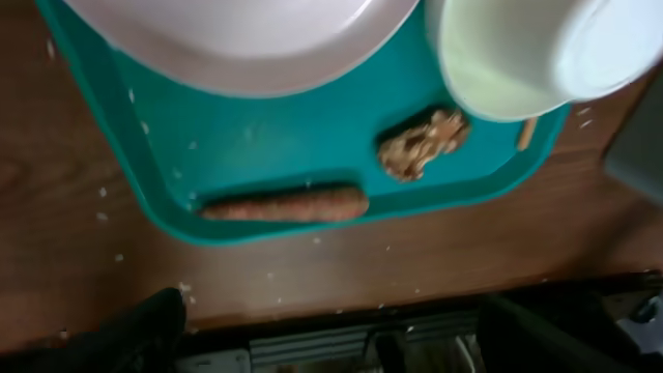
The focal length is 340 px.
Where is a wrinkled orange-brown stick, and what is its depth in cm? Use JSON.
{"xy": [337, 203], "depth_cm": 23.9}
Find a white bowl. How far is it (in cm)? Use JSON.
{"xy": [247, 48], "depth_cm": 18.5}
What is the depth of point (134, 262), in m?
0.27
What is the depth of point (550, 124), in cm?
24.7
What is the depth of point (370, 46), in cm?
18.2
